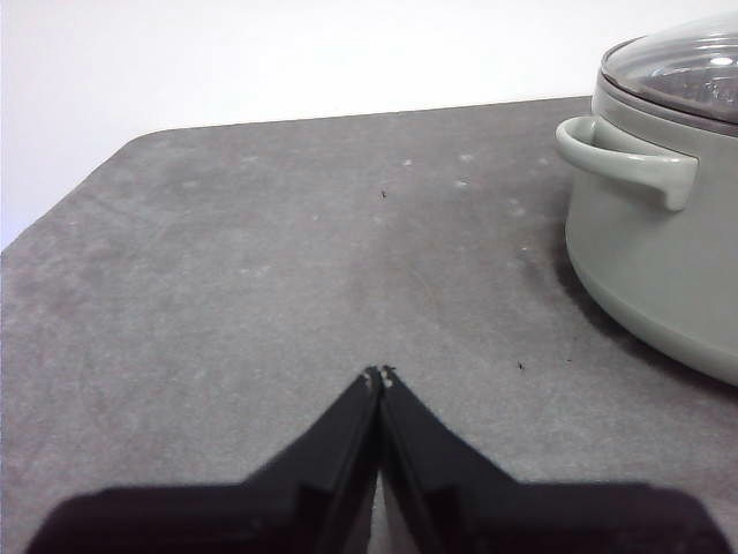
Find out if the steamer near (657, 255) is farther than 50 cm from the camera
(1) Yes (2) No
2
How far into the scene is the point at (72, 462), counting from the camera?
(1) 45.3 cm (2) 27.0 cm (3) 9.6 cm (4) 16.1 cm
2
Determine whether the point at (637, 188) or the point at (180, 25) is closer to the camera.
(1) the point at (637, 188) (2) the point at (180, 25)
1
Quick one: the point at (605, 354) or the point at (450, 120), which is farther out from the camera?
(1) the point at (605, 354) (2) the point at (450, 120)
2
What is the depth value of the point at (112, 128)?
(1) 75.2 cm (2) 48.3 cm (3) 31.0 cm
1
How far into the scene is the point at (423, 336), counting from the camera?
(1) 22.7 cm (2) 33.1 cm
2
